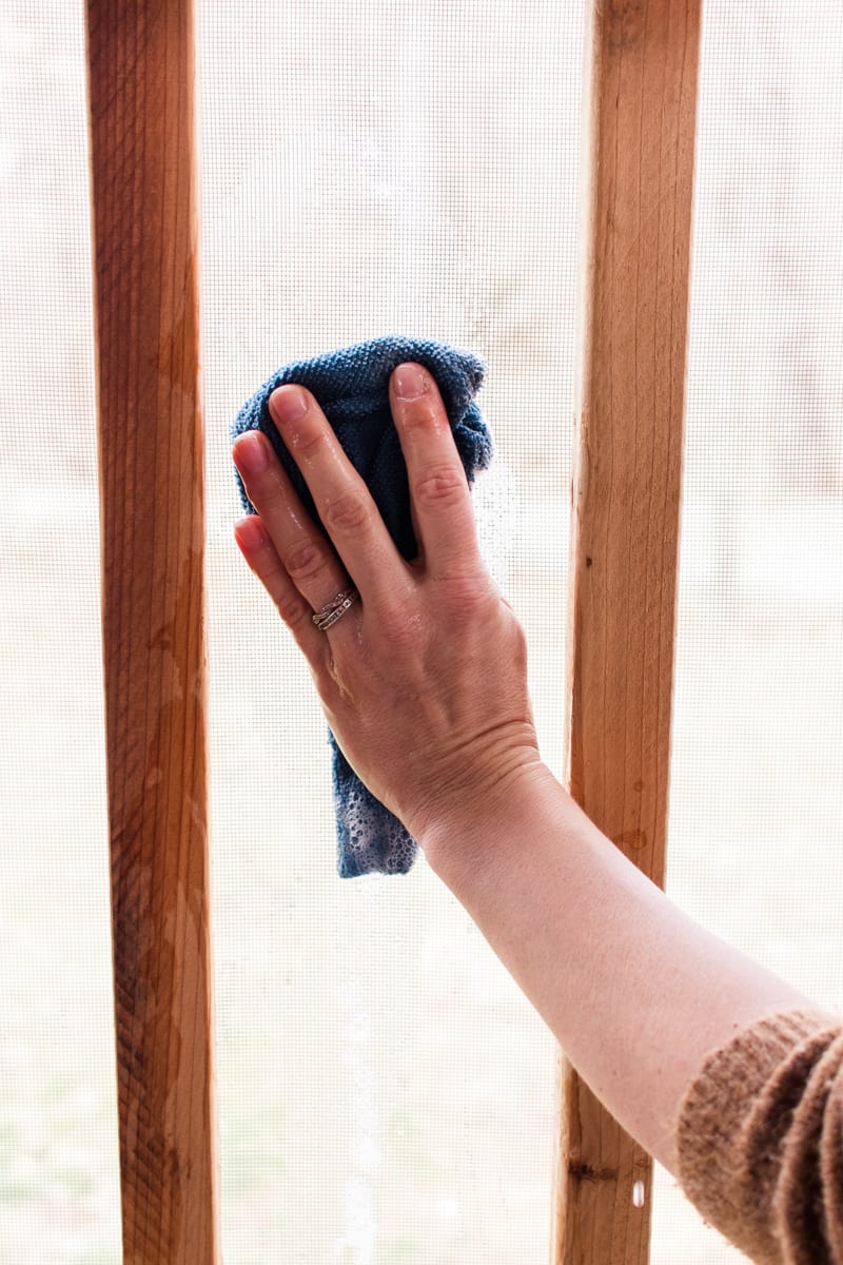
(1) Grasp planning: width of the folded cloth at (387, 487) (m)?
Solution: 0.088 m.
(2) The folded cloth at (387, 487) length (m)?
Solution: 0.205 m.
